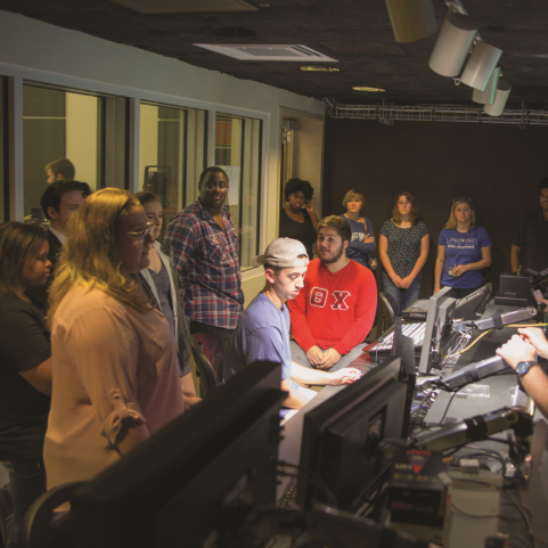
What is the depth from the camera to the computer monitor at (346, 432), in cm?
124.0
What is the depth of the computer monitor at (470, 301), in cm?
400.8
